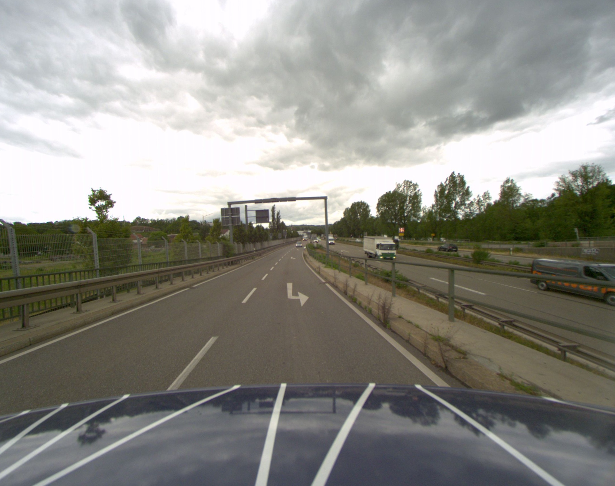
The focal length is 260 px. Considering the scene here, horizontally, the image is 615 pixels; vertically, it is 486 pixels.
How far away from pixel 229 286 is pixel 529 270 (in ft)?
63.4

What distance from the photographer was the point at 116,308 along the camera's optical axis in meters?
7.08

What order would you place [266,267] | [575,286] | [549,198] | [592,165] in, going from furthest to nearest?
[549,198] → [592,165] → [266,267] → [575,286]

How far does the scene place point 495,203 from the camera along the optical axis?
219 ft

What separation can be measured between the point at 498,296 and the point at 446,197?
69.2 meters

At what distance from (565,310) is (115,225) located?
21.4 metres

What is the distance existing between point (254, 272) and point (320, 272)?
5204mm

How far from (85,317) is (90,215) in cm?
634

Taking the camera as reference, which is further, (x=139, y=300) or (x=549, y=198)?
(x=549, y=198)

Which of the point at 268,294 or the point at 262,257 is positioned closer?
the point at 268,294

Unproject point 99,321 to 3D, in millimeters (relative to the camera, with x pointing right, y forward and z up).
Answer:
(-5140, 5880, -1910)

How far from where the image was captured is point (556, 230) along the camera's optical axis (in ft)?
170

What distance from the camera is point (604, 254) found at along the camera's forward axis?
3138 centimetres

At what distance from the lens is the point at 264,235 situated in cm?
5025

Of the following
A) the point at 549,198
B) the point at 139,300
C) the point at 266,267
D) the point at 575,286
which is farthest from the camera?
the point at 549,198

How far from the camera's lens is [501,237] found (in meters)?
65.8

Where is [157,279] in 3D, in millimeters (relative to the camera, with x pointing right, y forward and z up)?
(-5966, 9735, -1419)

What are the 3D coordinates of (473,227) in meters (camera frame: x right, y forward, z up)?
(48.36, 82.97, 4.44)

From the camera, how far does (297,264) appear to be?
984 inches

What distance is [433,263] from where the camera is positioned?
32174mm

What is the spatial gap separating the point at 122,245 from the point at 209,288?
407cm

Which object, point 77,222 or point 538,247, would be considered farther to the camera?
point 538,247

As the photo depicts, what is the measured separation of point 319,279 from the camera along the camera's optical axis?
1394 centimetres
